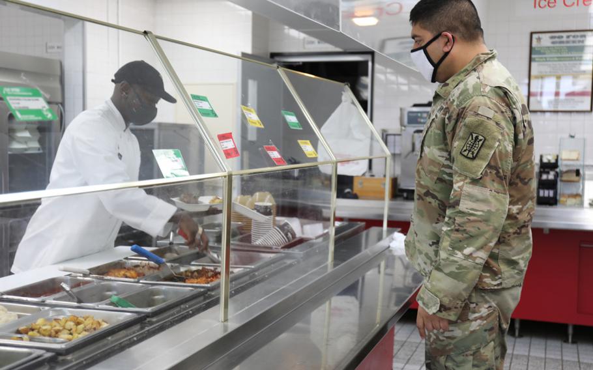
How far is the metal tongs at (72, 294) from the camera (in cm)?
157.0
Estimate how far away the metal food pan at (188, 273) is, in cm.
182.9
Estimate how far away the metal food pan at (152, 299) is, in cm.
169.3
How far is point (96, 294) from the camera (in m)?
1.637
